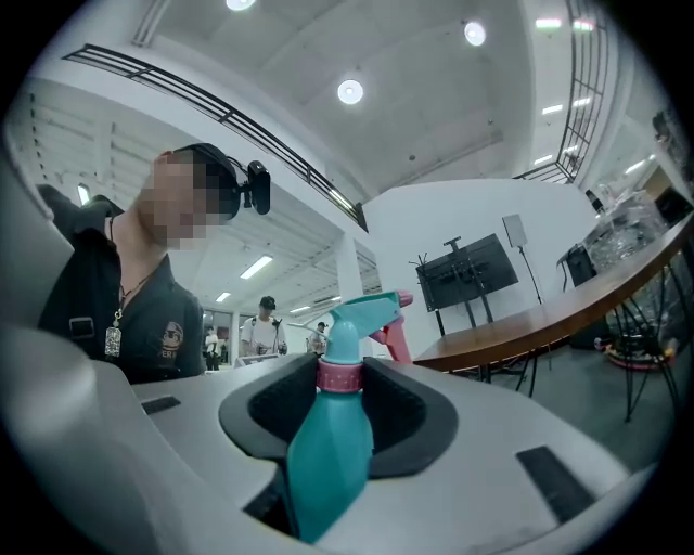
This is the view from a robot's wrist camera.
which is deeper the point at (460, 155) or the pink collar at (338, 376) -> The point at (460, 155).
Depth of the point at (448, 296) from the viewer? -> 179 centimeters.
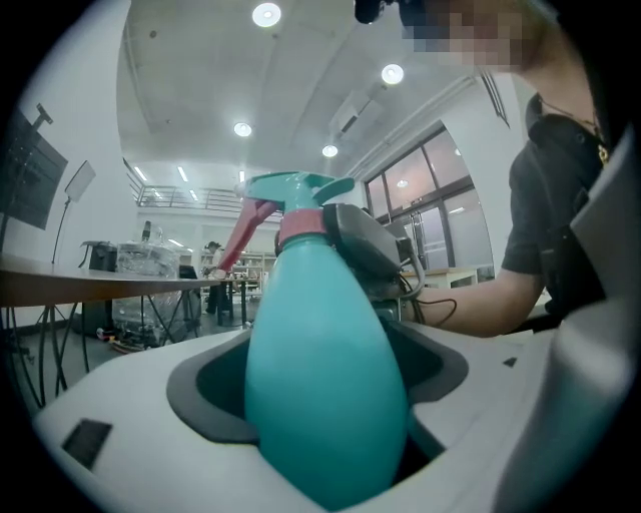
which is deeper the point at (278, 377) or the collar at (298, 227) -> The collar at (298, 227).
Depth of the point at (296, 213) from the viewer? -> 9 centimeters.
